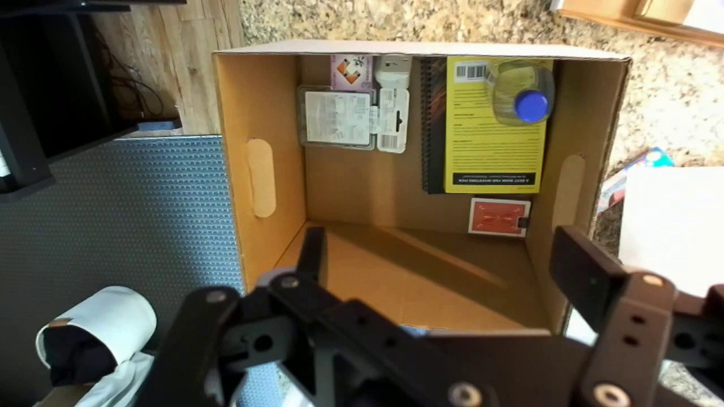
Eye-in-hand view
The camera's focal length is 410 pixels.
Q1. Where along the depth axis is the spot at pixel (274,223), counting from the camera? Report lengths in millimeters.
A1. 595 millimeters

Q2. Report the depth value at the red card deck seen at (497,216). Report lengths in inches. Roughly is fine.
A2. 27 inches

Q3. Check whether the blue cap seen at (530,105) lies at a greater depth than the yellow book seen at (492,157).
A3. No

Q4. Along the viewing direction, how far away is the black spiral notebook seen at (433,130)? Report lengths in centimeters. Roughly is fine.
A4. 65 centimeters

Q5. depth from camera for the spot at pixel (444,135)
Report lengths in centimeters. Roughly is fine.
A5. 65 centimeters

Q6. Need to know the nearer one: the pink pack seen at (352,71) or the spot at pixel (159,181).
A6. The pink pack seen at (352,71)

